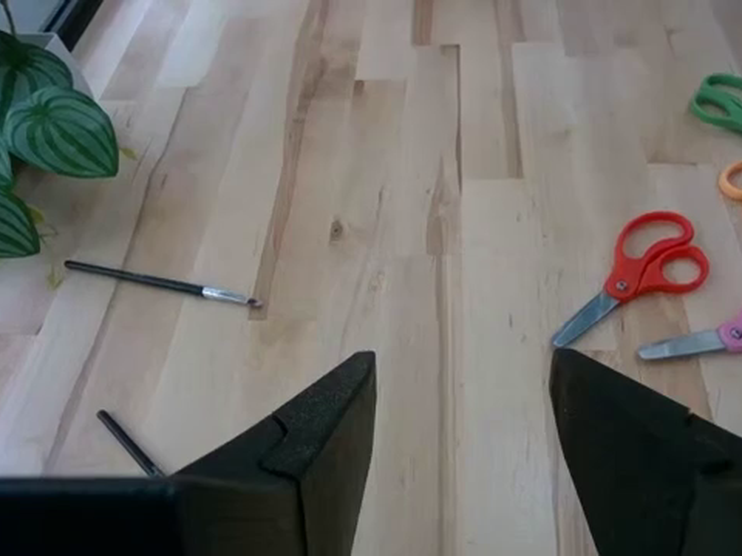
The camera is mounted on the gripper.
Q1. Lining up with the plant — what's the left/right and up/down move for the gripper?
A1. left 10.6 inches and up 2.0 inches

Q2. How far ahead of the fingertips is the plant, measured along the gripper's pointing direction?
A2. 9.0 inches

